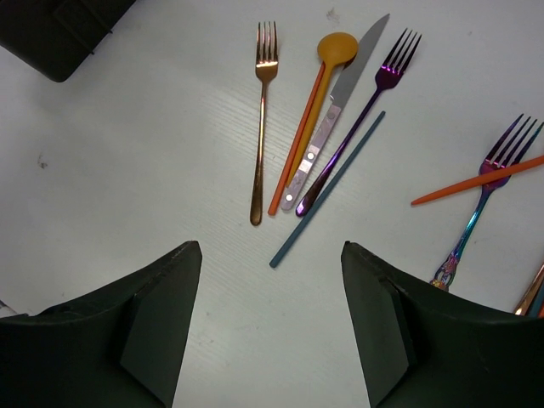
nearest to cam (the purple metal fork located at (x=371, y=106)|the point at (x=157, y=306)):
the point at (x=157, y=306)
nearest to cam (the iridescent rainbow-tinted metal fork located at (x=467, y=225)|the white table located at (x=127, y=170)):
the iridescent rainbow-tinted metal fork
nearest to cam (the point at (x=224, y=235)|the point at (x=185, y=29)):
the point at (x=224, y=235)
the point at (x=284, y=30) depth value:
14.2 in
real distance the orange spoon located at (x=337, y=48) to the white table located at (x=127, y=170):
9.9 in
the point at (x=224, y=235) ↔ the slim copper-coloured metal fork located at (x=262, y=127) distance:
4.5 in
